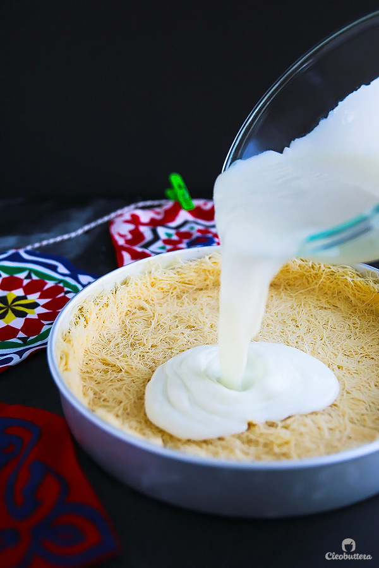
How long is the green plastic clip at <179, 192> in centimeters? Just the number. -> 3.8
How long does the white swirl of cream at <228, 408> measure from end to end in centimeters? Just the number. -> 11.9
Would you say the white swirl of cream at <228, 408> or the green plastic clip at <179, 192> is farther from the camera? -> green plastic clip
